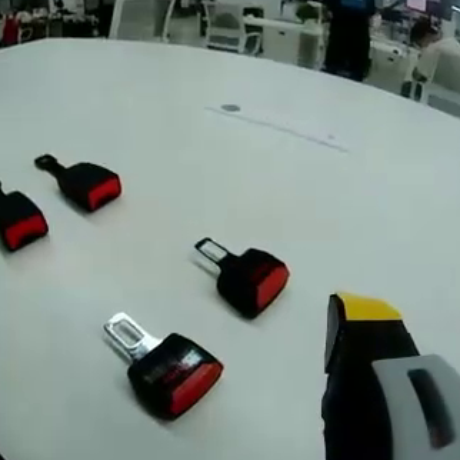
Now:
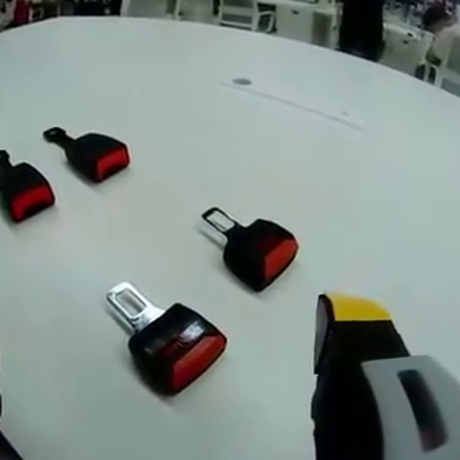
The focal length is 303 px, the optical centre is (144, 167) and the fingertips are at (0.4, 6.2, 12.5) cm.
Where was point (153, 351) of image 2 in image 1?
[152, 379]
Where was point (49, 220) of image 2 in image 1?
[43, 250]
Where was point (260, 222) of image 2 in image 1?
[252, 251]
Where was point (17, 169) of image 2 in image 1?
[10, 197]
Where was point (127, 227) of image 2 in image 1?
[121, 258]
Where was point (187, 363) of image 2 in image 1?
[186, 390]
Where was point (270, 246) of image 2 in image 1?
[262, 274]
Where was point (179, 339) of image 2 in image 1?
[177, 367]
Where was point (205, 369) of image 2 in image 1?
[202, 395]
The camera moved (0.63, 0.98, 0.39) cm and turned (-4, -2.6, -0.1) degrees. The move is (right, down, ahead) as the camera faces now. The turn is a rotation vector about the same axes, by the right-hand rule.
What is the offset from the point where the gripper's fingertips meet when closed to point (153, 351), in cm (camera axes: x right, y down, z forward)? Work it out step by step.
In image 1: (152, 379)
Lens distortion: large, but it mostly cancels out here
Without the rotation = (152, 379) rotated by (4, 2.6, 0.1) degrees = (165, 349)
Disparity in x = 165 - 153 = 12 px
Pixels from centre = 165 - 144 = 21 px
Depth = (focal length * move right - pixels from centre * move ahead) / disparity = (303 * 0.63 - 21 * 0.39) / 12 = (190.89 - 8.19) / 12 = 182.7 / 12 = 15.2 cm
Right of the camera: about 0.5 cm
Down from the camera: about 10.7 cm
From the fingertips = (right, down, depth) - fingertips = (0.5, 10.7, 15.2) - (0.4, 6.2, 12.5) = (0.1, 4.5, 2.7) cm
Between the fingers? no
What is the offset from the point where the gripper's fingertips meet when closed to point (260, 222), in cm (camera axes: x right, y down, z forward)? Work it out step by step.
In image 1: (252, 251)
Lens distortion: too large to triangulate
Estimated depth: about 23.8 cm
Right of the camera: about 9.7 cm
Down from the camera: about 4.6 cm
From the fingertips = (right, down, depth) - fingertips = (9.7, 4.6, 23.8) - (0.4, 6.2, 12.5) = (9.3, -1.6, 11.3) cm
Between the fingers? no
